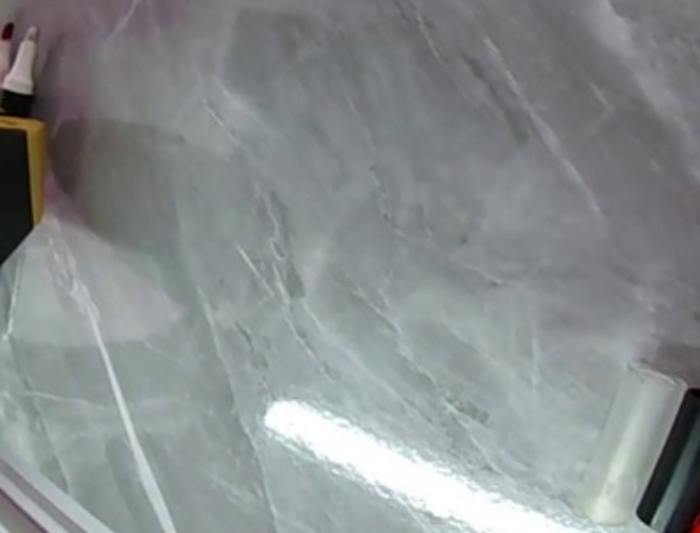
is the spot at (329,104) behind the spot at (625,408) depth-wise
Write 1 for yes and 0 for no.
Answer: 1
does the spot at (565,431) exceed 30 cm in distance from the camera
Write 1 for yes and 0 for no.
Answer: 0
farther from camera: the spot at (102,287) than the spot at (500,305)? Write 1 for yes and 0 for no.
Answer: 1
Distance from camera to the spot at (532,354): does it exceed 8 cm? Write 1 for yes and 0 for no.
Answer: 1
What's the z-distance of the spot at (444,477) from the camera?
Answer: The spot at (444,477) sits 19.1 cm from the camera.
